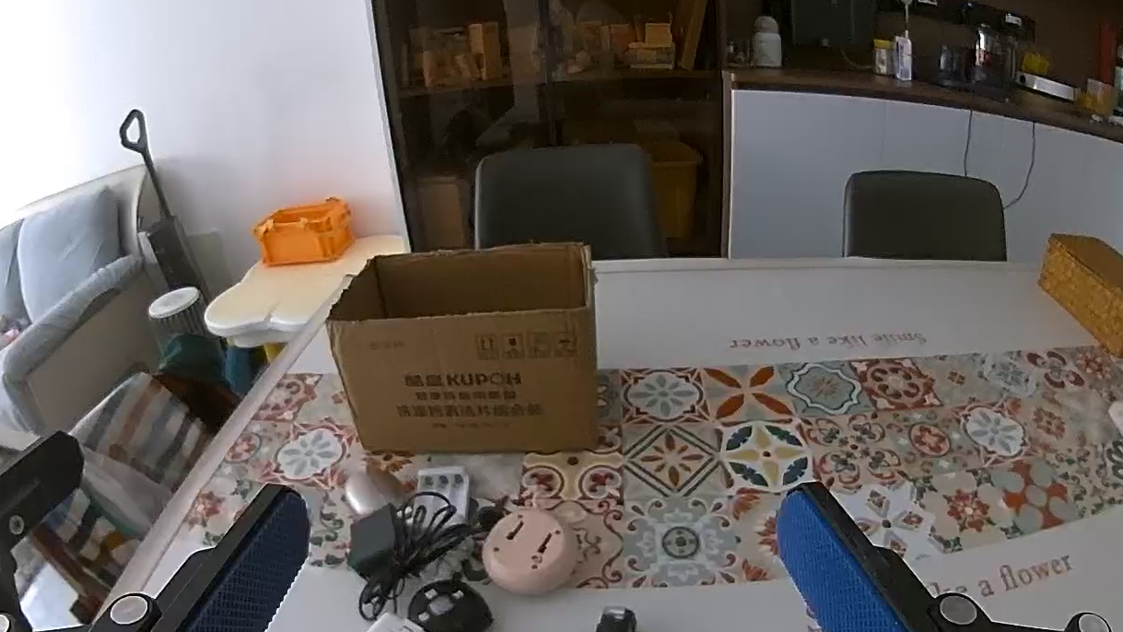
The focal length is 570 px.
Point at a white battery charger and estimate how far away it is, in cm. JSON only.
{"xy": [441, 482], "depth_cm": 49.2}
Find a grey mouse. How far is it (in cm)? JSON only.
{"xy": [369, 492], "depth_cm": 45.7}
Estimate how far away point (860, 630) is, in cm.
7.2
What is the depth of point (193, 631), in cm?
6.4
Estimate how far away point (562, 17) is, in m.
1.26
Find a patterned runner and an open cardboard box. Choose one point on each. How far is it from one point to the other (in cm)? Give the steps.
Patterned runner: at (811, 457), depth ≈ 47.8 cm
Open cardboard box: at (474, 359), depth ≈ 47.0 cm
Gap in the image plane ≈ 32.0 cm
Depth gap = 47.8 − 47.0 = 0.8 cm
Total distance = √(gap in the image plane² + depth gap²) = √(32.0² + 0.8²) = 32.0 cm
